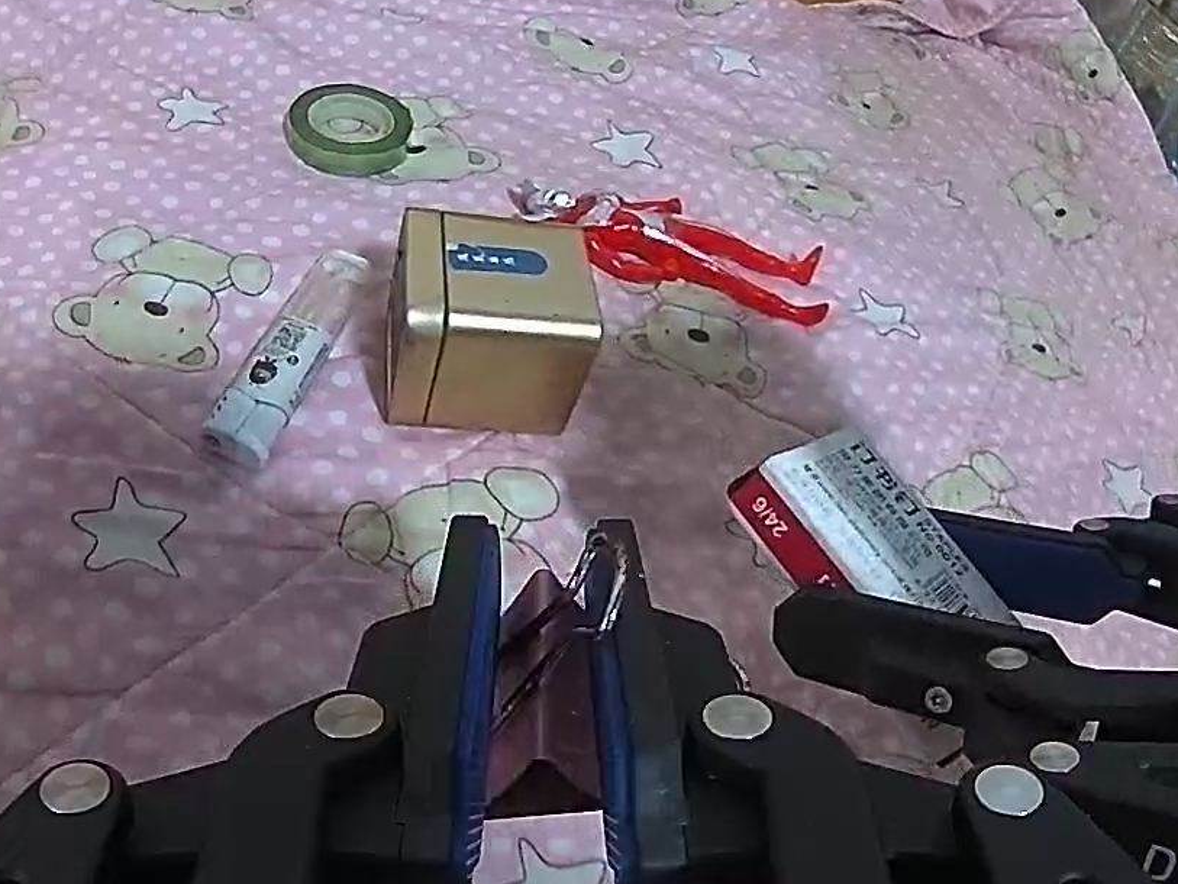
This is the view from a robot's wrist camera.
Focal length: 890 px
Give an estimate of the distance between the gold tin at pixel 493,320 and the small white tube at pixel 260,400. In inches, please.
2.7
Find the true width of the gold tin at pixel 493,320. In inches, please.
2.2
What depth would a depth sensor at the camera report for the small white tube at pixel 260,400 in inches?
9.1
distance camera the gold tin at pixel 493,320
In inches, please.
8.8
